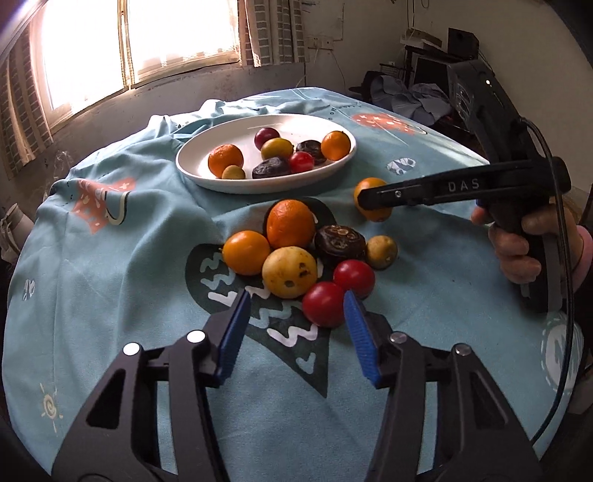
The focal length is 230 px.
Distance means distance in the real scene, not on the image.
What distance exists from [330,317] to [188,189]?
21.4cm

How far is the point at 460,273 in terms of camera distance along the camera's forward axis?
0.557 feet

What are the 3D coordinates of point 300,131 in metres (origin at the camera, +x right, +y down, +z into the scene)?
(0.007, -0.185, 0.377)

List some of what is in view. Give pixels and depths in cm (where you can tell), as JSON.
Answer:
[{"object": "yellow fruit", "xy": [290, 271], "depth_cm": 14.7}, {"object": "dark fruit", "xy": [339, 241], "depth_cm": 17.5}, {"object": "small yellow-brown fruit", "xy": [382, 252], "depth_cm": 17.0}, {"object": "white oval plate", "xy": [208, 174]}, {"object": "light blue patterned tablecloth", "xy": [111, 278], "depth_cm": 16.5}]

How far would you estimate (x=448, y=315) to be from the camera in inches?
5.64

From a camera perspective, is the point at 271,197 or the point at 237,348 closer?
the point at 237,348

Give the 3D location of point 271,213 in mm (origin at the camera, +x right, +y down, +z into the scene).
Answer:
(-21, -18, 186)

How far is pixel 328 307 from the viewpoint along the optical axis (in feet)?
0.45

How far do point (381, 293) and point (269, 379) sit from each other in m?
0.10

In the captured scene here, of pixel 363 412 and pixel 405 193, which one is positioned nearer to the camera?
pixel 363 412

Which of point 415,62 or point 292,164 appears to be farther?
point 415,62

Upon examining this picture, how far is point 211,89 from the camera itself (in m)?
0.89

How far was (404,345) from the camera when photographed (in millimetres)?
68

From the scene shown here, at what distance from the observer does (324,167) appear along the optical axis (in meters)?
0.23

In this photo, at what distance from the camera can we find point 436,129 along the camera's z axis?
0.82m

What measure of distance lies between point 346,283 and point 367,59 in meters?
1.57

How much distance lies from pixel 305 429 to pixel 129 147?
45.6 centimetres

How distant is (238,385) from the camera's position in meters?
0.12
